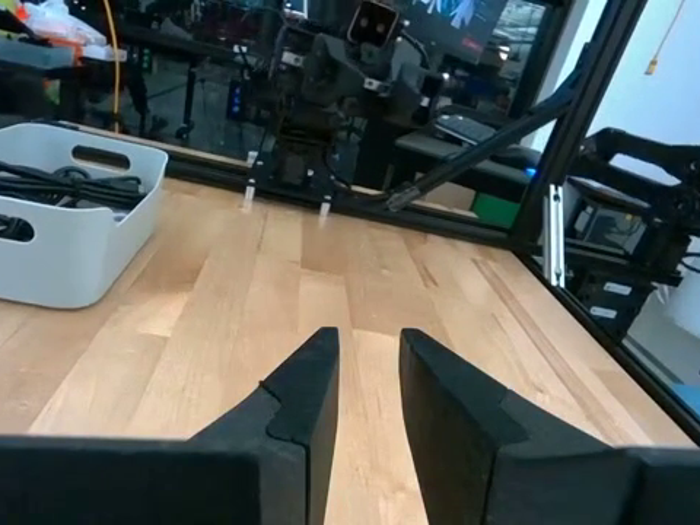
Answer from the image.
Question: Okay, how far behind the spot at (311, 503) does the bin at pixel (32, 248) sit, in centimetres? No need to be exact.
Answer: around 25cm

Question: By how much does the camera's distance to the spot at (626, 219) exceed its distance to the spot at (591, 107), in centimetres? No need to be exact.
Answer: around 17cm

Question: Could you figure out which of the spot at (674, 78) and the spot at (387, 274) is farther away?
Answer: the spot at (674, 78)

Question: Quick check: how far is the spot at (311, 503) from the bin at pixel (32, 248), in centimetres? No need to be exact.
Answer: around 33cm

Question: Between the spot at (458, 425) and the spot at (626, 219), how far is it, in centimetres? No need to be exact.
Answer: around 85cm

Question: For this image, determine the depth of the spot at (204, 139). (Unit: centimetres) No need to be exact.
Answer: around 287cm

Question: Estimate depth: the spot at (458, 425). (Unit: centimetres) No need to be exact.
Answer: around 7cm

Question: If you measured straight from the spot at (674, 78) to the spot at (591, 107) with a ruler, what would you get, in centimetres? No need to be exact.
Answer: around 247cm

